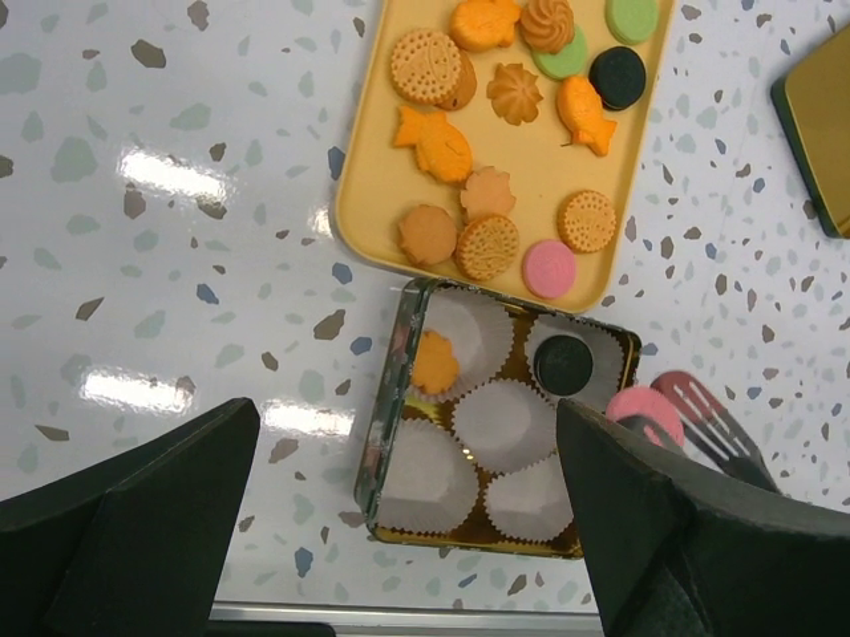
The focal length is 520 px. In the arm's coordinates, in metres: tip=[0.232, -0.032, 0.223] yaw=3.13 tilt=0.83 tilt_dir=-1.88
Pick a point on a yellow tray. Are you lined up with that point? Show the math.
Yellow tray: at (385, 182)
Spot straight below the gripper: (318, 340)
Gap right in the picture ≈ 0.045 m
Gap up in the picture ≈ 0.108 m
Picture right, in the arm's axes = (cos(yaw), sin(yaw)) = (cos(3.13), sin(3.13)) = (-1.000, 0.012)
Picture up, in the arm's axes = (-sin(yaw), cos(yaw)) = (-0.012, -1.000)
Move = gap right × picture right + gap up × picture up = 0.045 × (-1.000, 0.012) + 0.108 × (-0.012, -1.000) = (-0.046, -0.107) m
New position = tip + move = (0.232, -0.032) + (-0.046, -0.107) = (0.186, -0.139) m
Length of the move = √((-0.046)² + (-0.107)²) = 0.116 m
Lined up (within 0.02 m)? 0.116 ≥ 0.02, so no
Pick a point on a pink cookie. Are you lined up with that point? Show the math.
Pink cookie: at (547, 262)
Spot straight below the gripper: (318, 340)
Gap right in the picture ≈ 0.169 m
Gap up in the picture ≈ 0.057 m
Picture right, in the arm's axes = (cos(yaw), sin(yaw)) = (cos(3.13), sin(3.13)) = (-1.000, 0.012)
Picture up, in the arm's axes = (-sin(yaw), cos(yaw)) = (-0.012, -1.000)
Move = gap right × picture right + gap up × picture up = 0.169 × (-1.000, 0.012) + 0.057 × (-0.012, -1.000) = (-0.170, -0.055) m
New position = tip + move = (0.232, -0.032) + (-0.170, -0.055) = (0.062, -0.087) m
Length of the move = √((-0.170)² + (-0.055)²) = 0.179 m
Lined up (within 0.02 m)? 0.179 ≥ 0.02, so no
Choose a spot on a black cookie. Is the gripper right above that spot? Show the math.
Black cookie: at (618, 72)
Spot straight below the gripper: (318, 340)
Gap right in the picture ≈ 0.223 m
Gap up in the picture ≈ 0.203 m
Picture right, in the arm's axes = (cos(yaw), sin(yaw)) = (cos(3.13), sin(3.13)) = (-1.000, 0.012)
Picture up, in the arm's axes = (-sin(yaw), cos(yaw)) = (-0.012, -1.000)
Move = gap right × picture right + gap up × picture up = 0.223 × (-1.000, 0.012) + 0.203 × (-0.012, -1.000) = (-0.225, -0.200) m
New position = tip + move = (0.232, -0.032) + (-0.225, -0.200) = (0.007, -0.232) m
Length of the move = √((-0.225)² + (-0.200)²) = 0.301 m
Lined up (within 0.02 m)? 0.301 ≥ 0.02, so no
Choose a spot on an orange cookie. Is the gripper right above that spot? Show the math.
Orange cookie: at (488, 244)
Spot straight below the gripper: (318, 340)
Gap right in the picture ≈ 0.113 m
Gap up in the picture ≈ 0.066 m
Picture right, in the arm's axes = (cos(yaw), sin(yaw)) = (cos(3.13), sin(3.13)) = (-1.000, 0.012)
Picture up, in the arm's axes = (-sin(yaw), cos(yaw)) = (-0.012, -1.000)
Move = gap right × picture right + gap up × picture up = 0.113 × (-1.000, 0.012) + 0.066 × (-0.012, -1.000) = (-0.114, -0.065) m
New position = tip + move = (0.232, -0.032) + (-0.114, -0.065) = (0.118, -0.097) m
Length of the move = √((-0.114)² + (-0.065)²) = 0.131 m
Lined up (within 0.02 m)? 0.131 ≥ 0.02, so no
